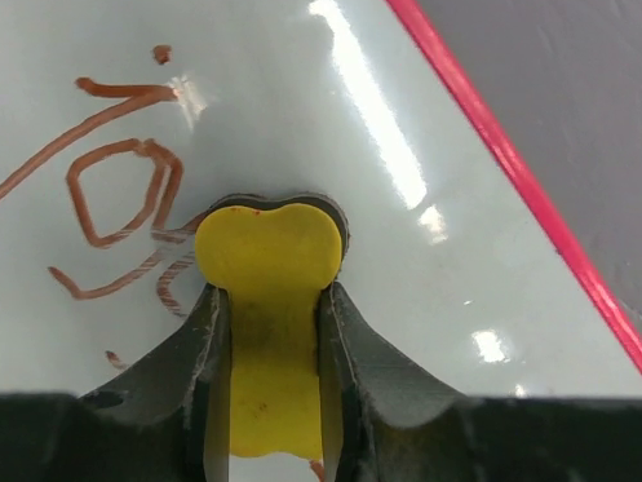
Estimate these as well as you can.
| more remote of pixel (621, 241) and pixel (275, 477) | pixel (621, 241) |
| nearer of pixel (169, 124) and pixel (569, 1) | pixel (169, 124) |
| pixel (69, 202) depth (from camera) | 14 centimeters |
